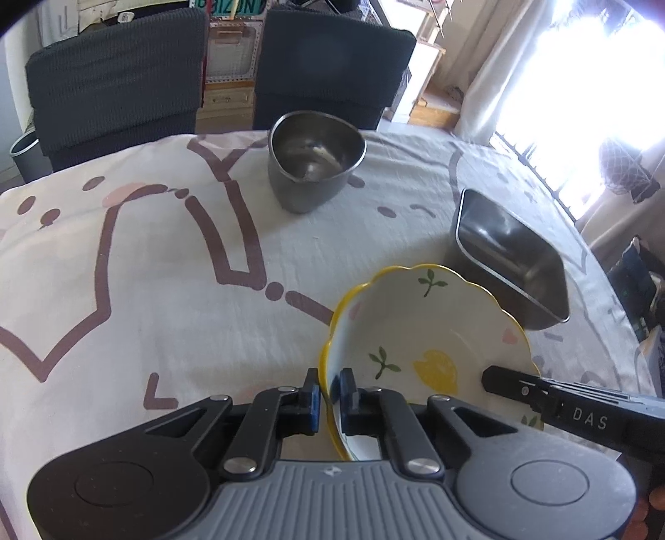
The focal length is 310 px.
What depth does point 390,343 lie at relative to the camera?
0.19 metres

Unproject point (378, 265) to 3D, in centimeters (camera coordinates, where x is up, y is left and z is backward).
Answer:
(3.0, -3.7, -24.5)

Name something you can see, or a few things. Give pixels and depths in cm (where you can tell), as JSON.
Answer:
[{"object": "bright window", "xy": [602, 83]}, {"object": "table", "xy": [145, 270], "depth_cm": 19.1}, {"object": "white ceramic bowl", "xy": [428, 332], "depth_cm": 19.4}, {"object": "round steel bowl", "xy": [314, 164], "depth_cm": 27.8}]

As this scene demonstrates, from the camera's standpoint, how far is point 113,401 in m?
0.14

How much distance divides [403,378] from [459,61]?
10.171ft

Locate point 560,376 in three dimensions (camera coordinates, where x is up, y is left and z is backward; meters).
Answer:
(-0.074, -0.229, -0.242)

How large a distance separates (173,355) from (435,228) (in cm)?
25.6

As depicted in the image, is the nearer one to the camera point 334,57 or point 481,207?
point 481,207

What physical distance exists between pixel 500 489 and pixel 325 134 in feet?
1.00

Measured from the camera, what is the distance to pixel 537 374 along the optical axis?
17.6cm

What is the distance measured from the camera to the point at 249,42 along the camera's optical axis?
118.4 centimetres

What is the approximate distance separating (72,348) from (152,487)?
0.553ft

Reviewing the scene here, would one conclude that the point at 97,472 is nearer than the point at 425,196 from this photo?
Yes

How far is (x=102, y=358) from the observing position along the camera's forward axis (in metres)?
0.15

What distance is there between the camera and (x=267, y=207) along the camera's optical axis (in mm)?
246

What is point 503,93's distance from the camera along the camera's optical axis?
6.148 ft

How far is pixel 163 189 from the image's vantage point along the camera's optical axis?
0.743 feet

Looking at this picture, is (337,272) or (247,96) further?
(247,96)
